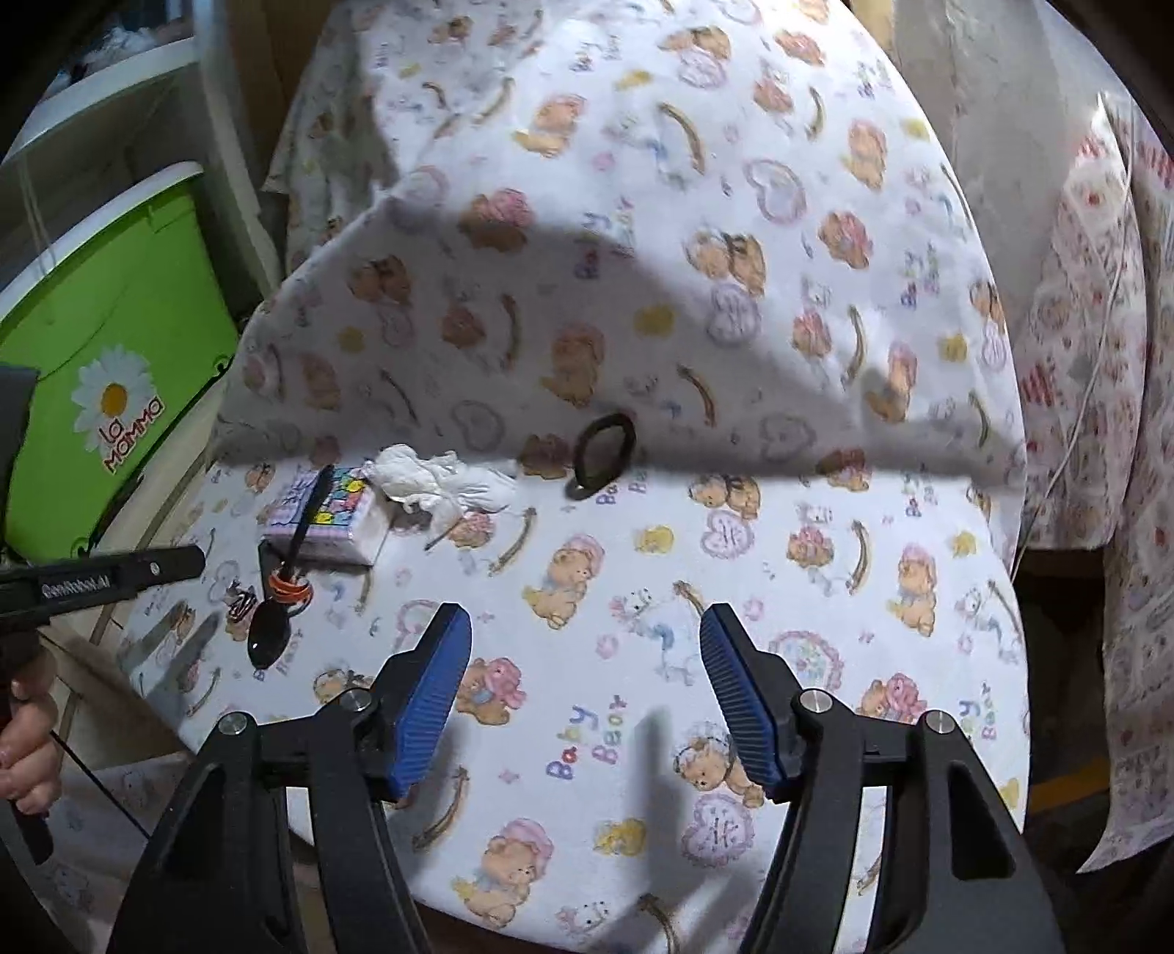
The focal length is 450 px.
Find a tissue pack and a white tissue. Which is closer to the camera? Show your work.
Tissue pack: at (348, 531), depth ~ 20.2 cm
White tissue: at (442, 485), depth ~ 22.8 cm
Depths: 20.2 < 22.8
Closer: tissue pack
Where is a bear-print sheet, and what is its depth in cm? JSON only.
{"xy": [698, 220], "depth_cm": 16.0}
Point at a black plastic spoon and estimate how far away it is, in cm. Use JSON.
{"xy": [271, 617], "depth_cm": 18.9}
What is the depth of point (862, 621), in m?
0.163
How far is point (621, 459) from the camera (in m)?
0.234
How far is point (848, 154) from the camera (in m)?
0.152
